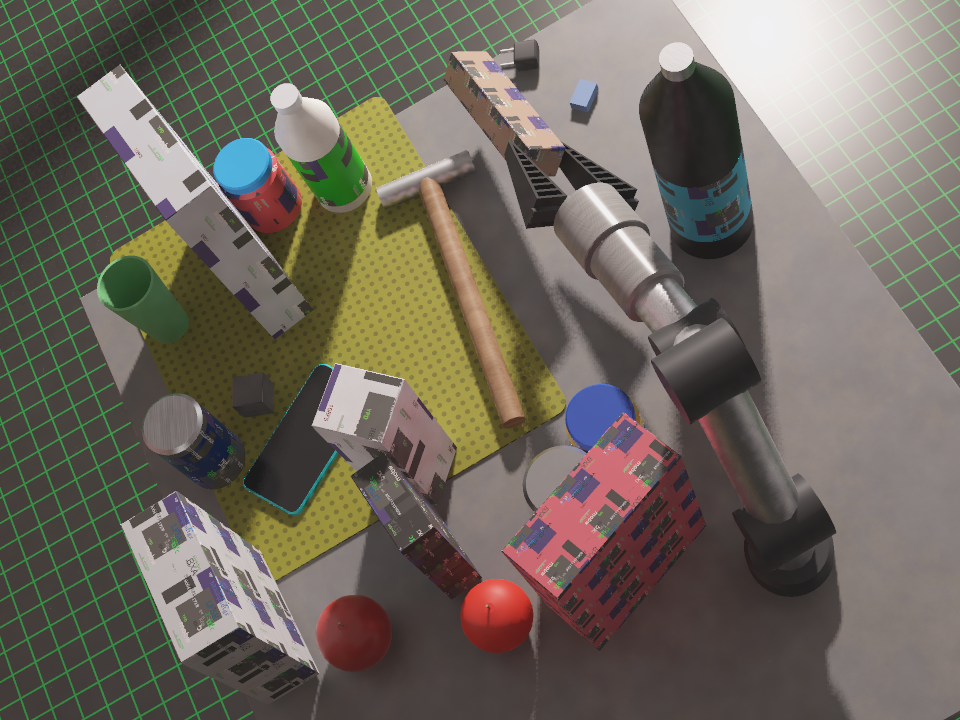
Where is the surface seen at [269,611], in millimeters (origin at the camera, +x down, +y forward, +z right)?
(242, 1443, -203)

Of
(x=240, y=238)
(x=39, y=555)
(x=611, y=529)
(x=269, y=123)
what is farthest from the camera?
(x=269, y=123)

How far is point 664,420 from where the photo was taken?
1.511 metres

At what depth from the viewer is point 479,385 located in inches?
61.88

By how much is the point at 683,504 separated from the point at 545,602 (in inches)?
6.88

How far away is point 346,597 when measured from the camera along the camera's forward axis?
146.1 cm

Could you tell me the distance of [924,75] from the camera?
2.283 metres

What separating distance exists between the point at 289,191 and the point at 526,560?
1.950 ft

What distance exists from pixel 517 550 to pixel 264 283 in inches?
18.01

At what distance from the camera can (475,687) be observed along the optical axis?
4.767ft

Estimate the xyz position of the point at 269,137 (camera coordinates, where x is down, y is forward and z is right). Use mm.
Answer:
(-376, 2533, -356)

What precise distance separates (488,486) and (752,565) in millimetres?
285

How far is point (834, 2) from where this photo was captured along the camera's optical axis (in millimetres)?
2370

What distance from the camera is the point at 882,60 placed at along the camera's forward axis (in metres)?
2.310

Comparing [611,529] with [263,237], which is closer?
[611,529]

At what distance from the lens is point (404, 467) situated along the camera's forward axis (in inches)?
56.05

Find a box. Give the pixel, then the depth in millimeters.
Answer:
(218, 600), 1319 millimeters

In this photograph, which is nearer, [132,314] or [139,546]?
[139,546]

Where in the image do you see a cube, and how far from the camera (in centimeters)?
(253, 395), 159.2 centimeters
